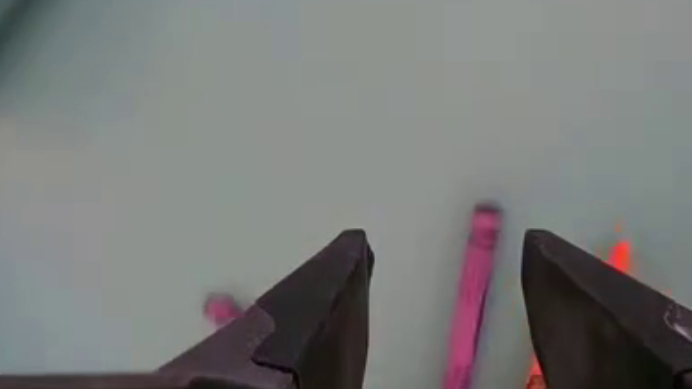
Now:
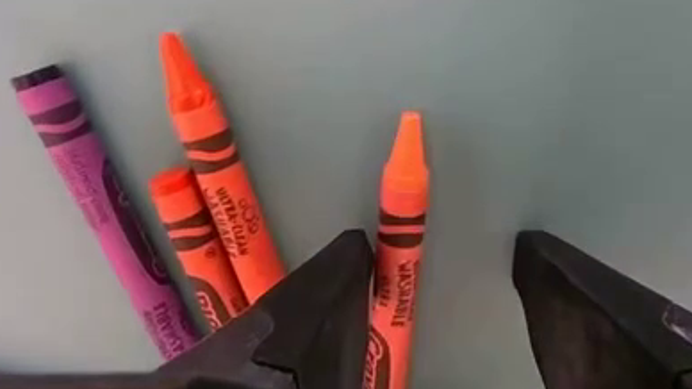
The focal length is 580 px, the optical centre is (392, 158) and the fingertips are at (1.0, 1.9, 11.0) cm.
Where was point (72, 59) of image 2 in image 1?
[500, 199]
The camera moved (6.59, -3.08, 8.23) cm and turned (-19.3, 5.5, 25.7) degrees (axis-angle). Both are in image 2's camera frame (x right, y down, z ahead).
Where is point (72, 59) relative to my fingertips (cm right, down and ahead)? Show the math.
In image 1: (500, 199)
Lens distortion: small
Corrected for the turn = (500, 199) rotated by (19.3, -5.5, -25.7) degrees = (411, -34)
Parallax in x = 411 − 72 = 339 px
Pixels from centre = 411 − 392 = 19 px
Depth = (focal length × move right − pixels from centre × move ahead) / parallax = (580 × 6.59 − 19 × 8.23) / 339 = (3822.2 − 156.37) / 339 = 3665.83 / 339 = 10.8 cm
Right of the camera = (x − centre x) × depth / focal length = (72 − 392) × 10.8 / 580 = -6.0 cm
Down from the camera = (y − centre y) × depth / focal length = (59 − 158) × 10.8 / 580 = -1.8 cm
Offset = (right, down, depth) − fingertips = (-6.0, -1.8, 10.8) − (1.0, 1.9, 11.0) = (-7.0, -3.7, -0.2) cm
Would closing now pinch that exact spot? no
